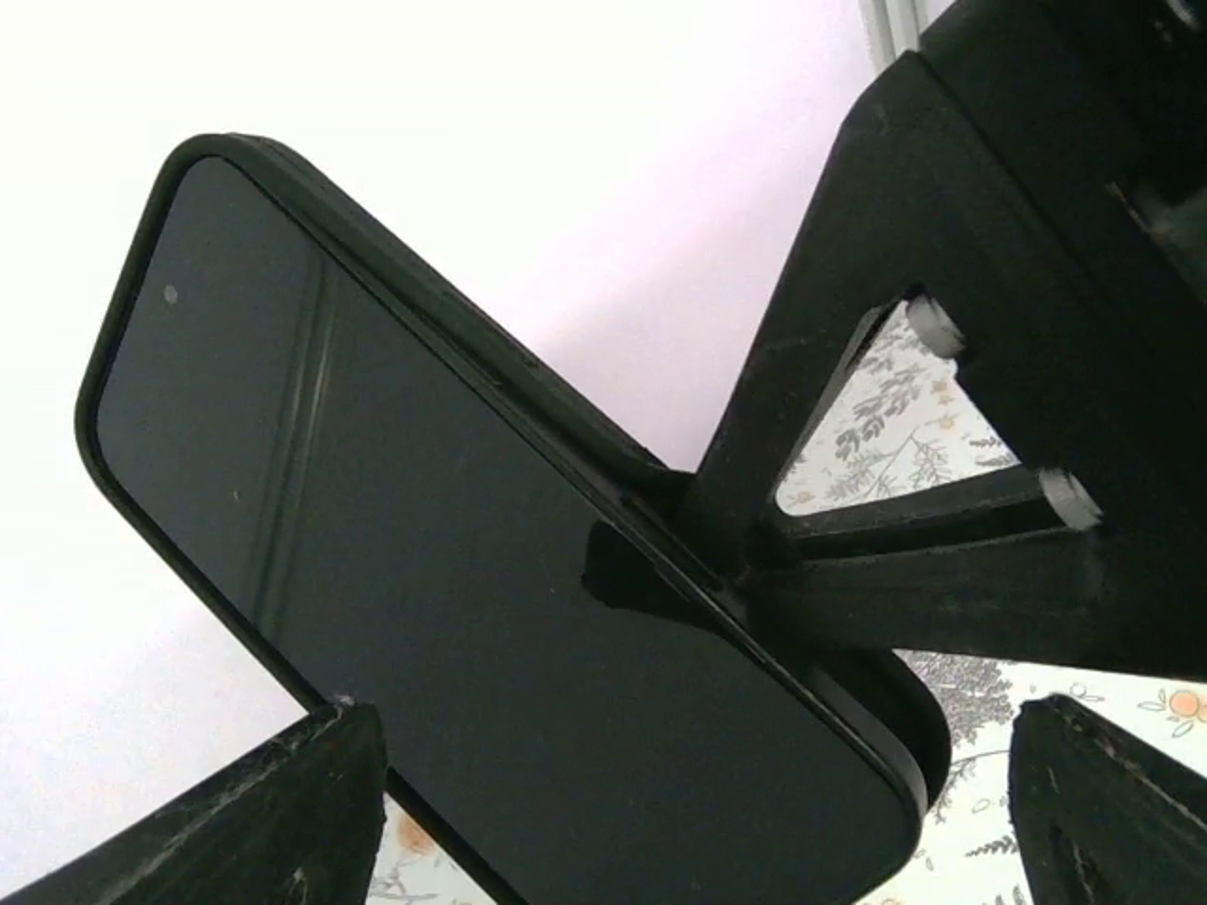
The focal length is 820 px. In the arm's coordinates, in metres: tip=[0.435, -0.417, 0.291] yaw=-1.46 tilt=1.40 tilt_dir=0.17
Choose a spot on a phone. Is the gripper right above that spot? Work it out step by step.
Phone: at (383, 489)
Spot straight below the gripper: (772, 881)
Gap right in the picture ≈ -0.044 m
Gap up in the picture ≈ 0.043 m
Picture right, in the arm's axes = (cos(yaw), sin(yaw)) = (cos(-1.46), sin(-1.46)) = (0.111, -0.994)
Picture up, in the arm's axes = (-sin(yaw), cos(yaw)) = (0.994, 0.111)
Move = gap right * picture right + gap up * picture up = -0.044 * (0.111, -0.994) + 0.043 * (0.994, 0.111) = (0.038, 0.049) m
Target = tip + move = (0.435, -0.417) + (0.038, 0.049) = (0.473, -0.368) m
Length of the move = sqrt(0.038^2 + 0.049^2) = 0.062 m
Lined up (within 0.02 m)? 0.062 >= 0.02, so no
